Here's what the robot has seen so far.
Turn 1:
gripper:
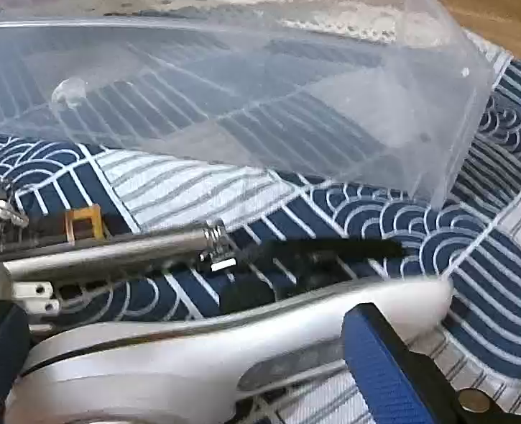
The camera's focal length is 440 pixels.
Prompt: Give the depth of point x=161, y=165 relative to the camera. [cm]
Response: Approx. 21.2 cm.

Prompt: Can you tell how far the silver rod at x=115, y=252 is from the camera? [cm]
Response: Approx. 16.2 cm.

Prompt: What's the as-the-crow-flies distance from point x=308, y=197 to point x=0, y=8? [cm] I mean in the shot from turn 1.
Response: Approx. 20.0 cm.

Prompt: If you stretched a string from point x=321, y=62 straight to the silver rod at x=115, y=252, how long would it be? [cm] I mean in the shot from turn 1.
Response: Approx. 11.1 cm.

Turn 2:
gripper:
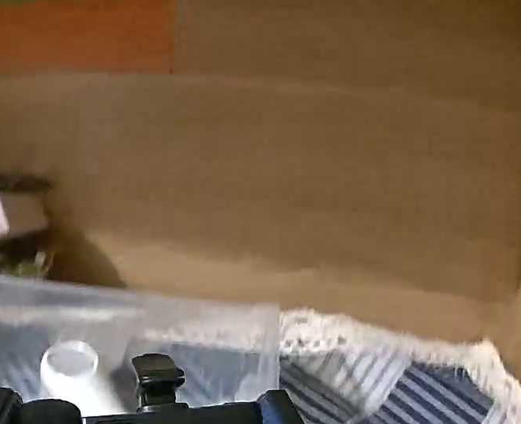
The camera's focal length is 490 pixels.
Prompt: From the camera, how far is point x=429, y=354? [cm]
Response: Approx. 36.9 cm.

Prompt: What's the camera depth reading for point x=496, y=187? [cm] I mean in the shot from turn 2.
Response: Approx. 37.4 cm.

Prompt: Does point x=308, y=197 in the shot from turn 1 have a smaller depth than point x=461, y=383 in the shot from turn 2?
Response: Yes.

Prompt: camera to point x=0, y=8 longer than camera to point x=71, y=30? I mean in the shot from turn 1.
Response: Yes.

